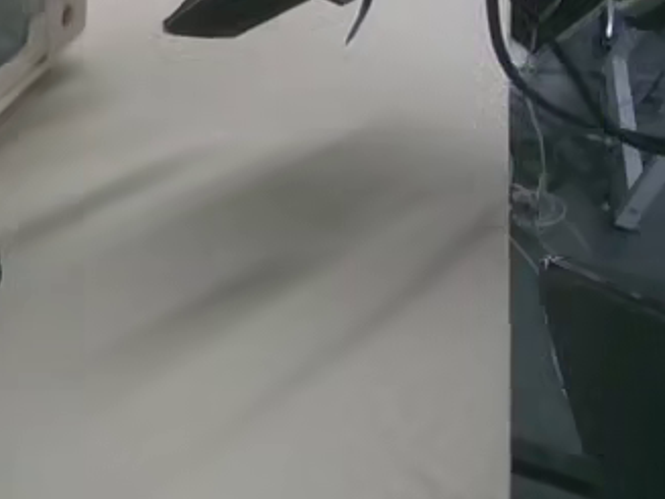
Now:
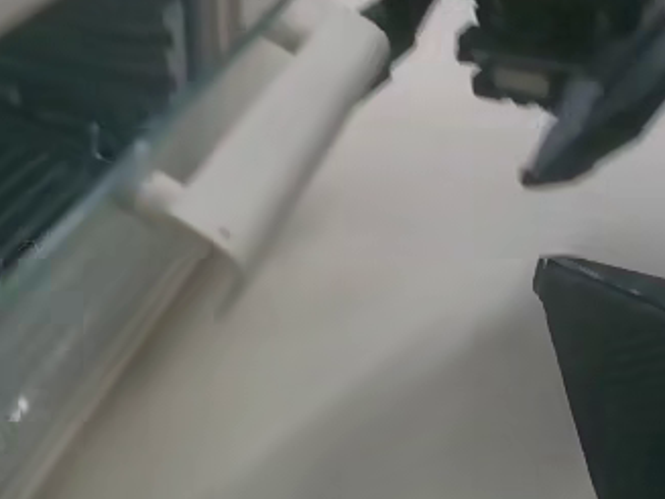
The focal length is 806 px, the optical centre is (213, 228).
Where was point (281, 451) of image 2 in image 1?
[83, 260]
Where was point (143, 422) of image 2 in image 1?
out of view
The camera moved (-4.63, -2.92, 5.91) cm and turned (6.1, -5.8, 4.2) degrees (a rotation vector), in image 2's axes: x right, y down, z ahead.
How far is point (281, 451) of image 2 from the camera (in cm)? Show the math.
Match in image 1: (83, 260)
Lens distortion: small
Without the rotation = (83, 260) rotated by (-6.1, 5.8, -4.2) degrees = (171, 352)
Disparity in x = 171 - 281 = -110 px
Pixels from centre = 171 - 213 = -42 px
Depth = (focal length * move right - pixels from centre * move ahead) / disparity = (806 * (-4.63) - (-42) * 5.91) / (-110) = (-3731.78 - (-248.22)) / (-110) = -3483.56 / (-110) = 31.7 cm
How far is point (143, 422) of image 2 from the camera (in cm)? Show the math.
Match in image 1: out of view, so can't triangulate
Depth by eye ≈ 32.4 cm
